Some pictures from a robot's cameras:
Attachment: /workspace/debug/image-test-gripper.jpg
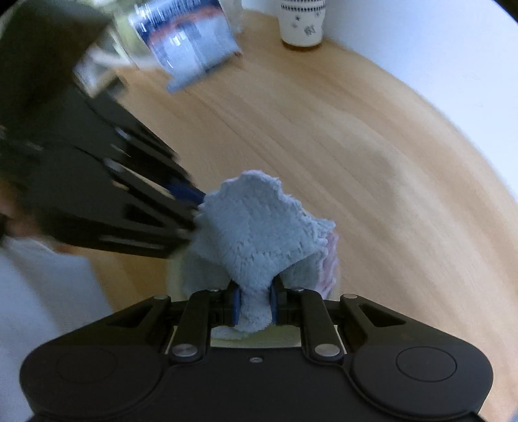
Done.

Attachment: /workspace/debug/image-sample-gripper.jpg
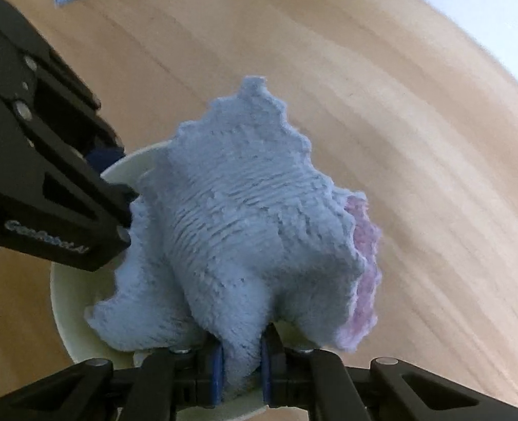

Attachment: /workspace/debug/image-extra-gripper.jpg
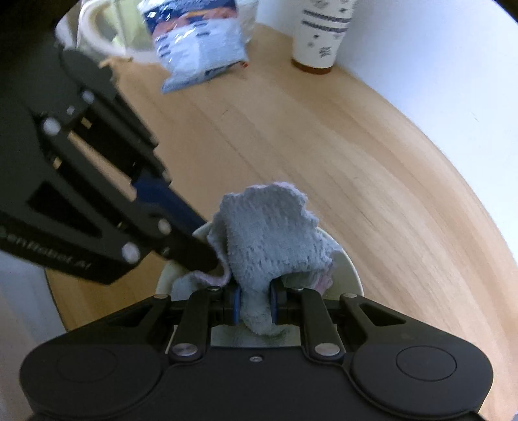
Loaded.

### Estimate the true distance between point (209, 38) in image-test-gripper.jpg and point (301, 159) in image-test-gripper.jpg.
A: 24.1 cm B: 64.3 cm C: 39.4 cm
A: 24.1 cm

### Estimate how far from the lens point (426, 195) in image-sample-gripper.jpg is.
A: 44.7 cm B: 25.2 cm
B: 25.2 cm

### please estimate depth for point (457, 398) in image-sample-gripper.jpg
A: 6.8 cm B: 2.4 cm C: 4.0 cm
A: 6.8 cm

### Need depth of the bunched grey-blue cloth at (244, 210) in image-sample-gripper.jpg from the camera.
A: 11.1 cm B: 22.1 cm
A: 11.1 cm

